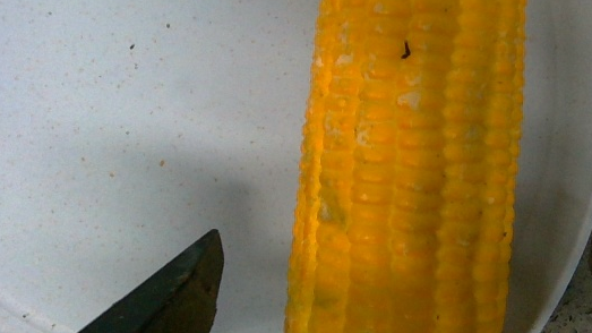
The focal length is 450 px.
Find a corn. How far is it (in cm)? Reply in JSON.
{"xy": [403, 220], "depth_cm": 8.2}
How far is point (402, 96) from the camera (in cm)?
8.2
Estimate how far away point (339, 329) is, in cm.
8.5
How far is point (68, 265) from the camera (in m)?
0.128
